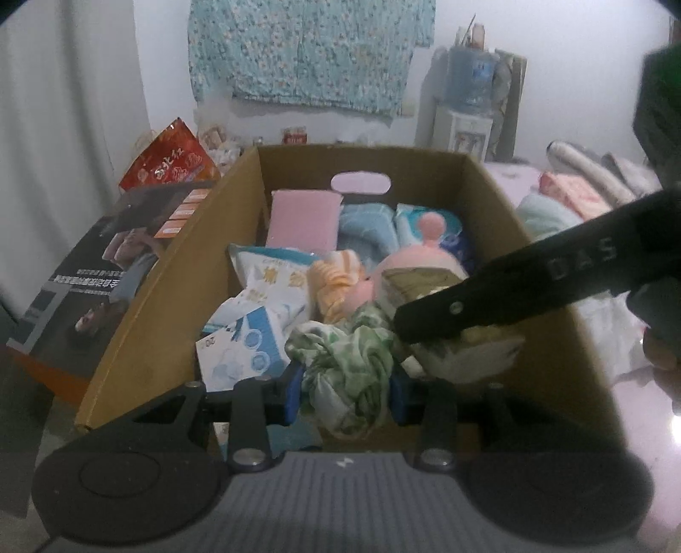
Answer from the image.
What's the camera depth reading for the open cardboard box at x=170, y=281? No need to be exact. The camera is 8 inches from the open cardboard box at x=170, y=281.
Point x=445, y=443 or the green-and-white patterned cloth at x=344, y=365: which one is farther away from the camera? The green-and-white patterned cloth at x=344, y=365 is deeper.
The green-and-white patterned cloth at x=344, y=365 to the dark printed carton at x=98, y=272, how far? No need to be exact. Roughly 22 inches in a straight line.
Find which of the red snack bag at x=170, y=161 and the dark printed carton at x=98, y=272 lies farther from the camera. Farther: the red snack bag
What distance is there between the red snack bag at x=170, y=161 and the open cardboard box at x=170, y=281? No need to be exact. approx 55 inches
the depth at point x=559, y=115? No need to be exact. About 60 inches.
